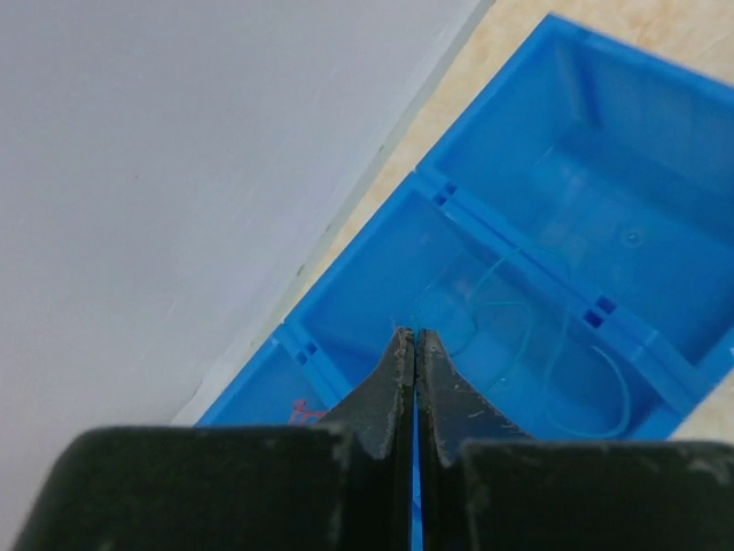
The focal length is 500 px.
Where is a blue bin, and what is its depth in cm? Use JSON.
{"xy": [630, 207], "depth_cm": 40.0}
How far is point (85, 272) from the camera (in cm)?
39.6
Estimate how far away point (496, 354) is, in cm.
41.1
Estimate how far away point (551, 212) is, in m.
0.428
